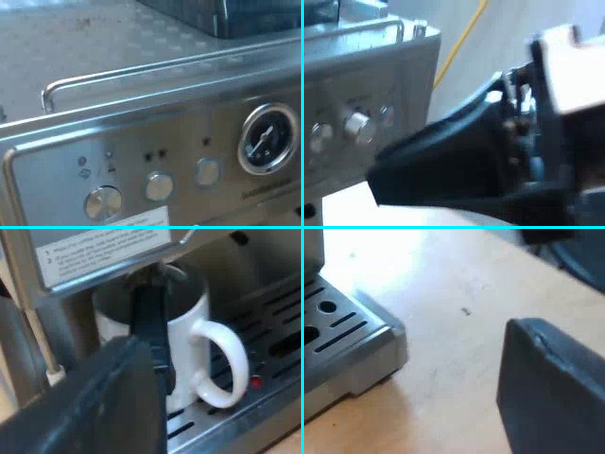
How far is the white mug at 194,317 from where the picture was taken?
16.1 inches
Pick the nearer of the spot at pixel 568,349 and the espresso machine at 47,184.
The spot at pixel 568,349
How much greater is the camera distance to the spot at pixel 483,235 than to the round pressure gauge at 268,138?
17.6 inches
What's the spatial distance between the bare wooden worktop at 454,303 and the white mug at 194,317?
14.2 inches
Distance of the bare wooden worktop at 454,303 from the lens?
26.2 inches
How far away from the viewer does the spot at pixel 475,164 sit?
9.9 inches
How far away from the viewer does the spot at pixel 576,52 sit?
8.9 inches
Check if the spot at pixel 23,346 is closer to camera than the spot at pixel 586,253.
Yep
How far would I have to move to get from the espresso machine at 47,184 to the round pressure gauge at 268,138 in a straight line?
5.0 inches
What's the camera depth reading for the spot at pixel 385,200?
11.2 inches
